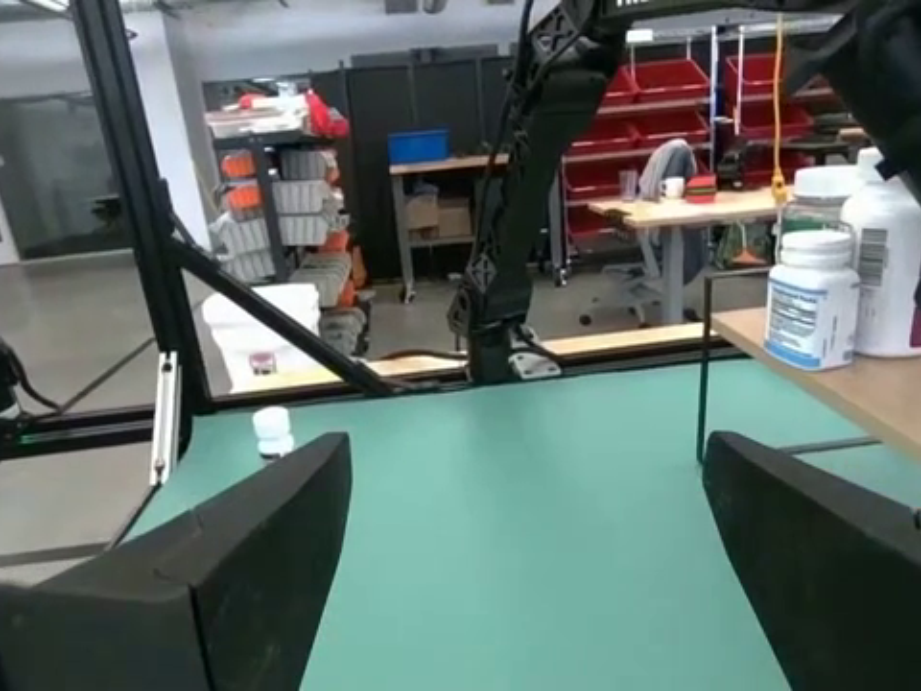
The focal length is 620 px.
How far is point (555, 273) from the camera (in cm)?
426.2
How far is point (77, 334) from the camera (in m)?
3.744
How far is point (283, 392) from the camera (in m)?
0.779
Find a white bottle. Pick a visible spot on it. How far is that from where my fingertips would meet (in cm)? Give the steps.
Where the fingertips would meet: at (527, 454), depth ≈ 10.9 cm
White bottle: at (812, 286), depth ≈ 38.3 cm
Ahead = object depth - fingertip depth = 38.3 - 10.9 = 27.4 cm
Right of the fingertips ≈ 20.4 cm
Down from the fingertips ≈ -5.7 cm
Straight-line distance = √(ahead² + right² + down²) = √(27.4² + 20.4² + (-5.7)²) = 34.6 cm
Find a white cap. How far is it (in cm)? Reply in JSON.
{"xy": [820, 181], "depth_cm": 44.1}
